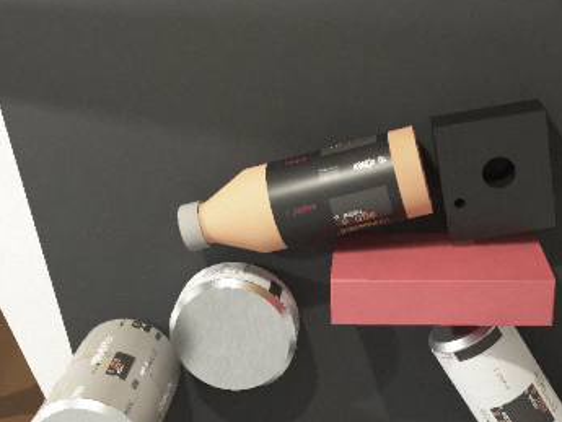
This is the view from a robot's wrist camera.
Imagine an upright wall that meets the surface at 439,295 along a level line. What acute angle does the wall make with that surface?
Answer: 90 degrees
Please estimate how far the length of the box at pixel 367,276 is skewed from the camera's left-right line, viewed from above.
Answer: 3 degrees
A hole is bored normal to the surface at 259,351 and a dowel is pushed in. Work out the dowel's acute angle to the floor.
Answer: 90 degrees
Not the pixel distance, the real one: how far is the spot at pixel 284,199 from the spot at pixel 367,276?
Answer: 6.6 cm
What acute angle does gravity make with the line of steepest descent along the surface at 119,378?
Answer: 0 degrees
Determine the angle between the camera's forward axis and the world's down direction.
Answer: 21 degrees
